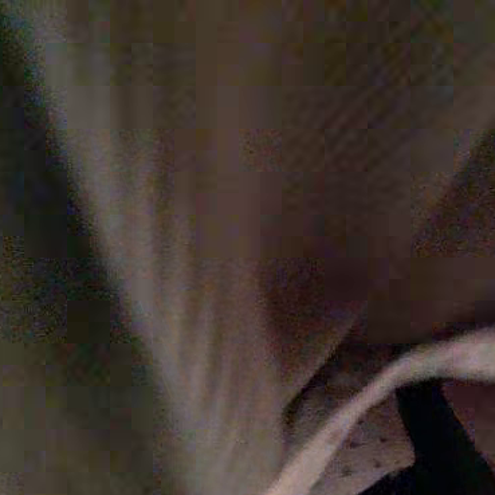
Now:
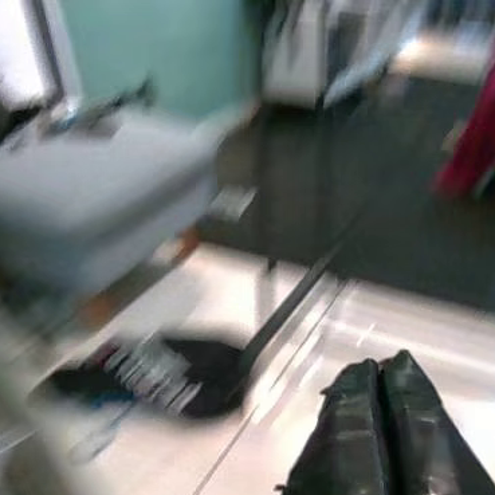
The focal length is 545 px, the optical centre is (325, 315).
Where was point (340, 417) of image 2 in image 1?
on the gripper
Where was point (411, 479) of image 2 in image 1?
on the gripper
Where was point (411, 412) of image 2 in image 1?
on the gripper
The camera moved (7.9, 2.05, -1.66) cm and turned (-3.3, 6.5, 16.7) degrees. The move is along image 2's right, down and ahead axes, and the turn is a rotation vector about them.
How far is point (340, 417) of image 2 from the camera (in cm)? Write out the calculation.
Same point in image 1: it moves with the camera, so can't triangulate
Depth ≈ 7.9 cm
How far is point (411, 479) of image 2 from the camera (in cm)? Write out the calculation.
Same point in image 1: it moves with the camera, so can't triangulate
Depth ≈ 7.1 cm
